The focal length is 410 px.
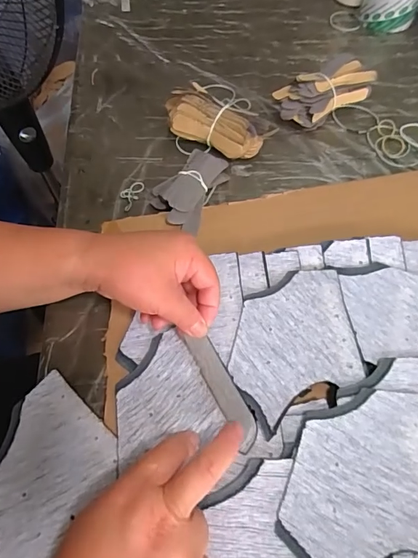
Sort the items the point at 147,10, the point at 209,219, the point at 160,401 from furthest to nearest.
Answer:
the point at 147,10 > the point at 209,219 > the point at 160,401

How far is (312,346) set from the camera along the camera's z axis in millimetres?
364

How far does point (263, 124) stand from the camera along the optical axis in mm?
454

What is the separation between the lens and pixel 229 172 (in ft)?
1.540

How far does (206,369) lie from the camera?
0.349 m

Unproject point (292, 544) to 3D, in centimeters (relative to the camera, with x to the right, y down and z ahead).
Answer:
(4.9, 16.1, 30.3)

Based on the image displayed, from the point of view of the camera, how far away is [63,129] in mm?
755

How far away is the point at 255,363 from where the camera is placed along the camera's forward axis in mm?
357

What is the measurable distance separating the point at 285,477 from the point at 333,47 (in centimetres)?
57.1

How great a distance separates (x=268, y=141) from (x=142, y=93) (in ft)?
0.609

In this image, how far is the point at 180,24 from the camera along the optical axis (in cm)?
59.5

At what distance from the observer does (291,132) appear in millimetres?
496

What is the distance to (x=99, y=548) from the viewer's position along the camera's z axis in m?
0.258

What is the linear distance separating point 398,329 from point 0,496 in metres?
0.336

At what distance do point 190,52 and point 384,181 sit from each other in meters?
0.335

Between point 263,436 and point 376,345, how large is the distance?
0.393 feet

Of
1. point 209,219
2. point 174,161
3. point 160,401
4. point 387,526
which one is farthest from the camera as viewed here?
point 174,161

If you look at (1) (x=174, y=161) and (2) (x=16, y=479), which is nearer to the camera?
(2) (x=16, y=479)

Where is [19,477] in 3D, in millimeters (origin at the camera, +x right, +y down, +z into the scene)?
(-142, 140, 319)

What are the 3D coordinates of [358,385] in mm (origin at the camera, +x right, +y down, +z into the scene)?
(112, 75, 350)

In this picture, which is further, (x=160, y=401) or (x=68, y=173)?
(x=68, y=173)

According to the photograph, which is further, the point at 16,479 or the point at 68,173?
the point at 68,173

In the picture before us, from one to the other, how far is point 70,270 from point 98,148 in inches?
8.50
